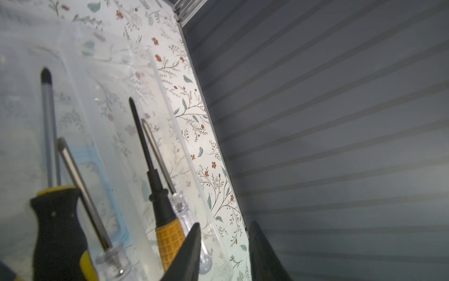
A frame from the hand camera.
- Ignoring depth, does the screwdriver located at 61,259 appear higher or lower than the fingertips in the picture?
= lower
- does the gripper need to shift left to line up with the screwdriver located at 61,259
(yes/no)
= yes
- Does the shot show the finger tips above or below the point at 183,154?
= below
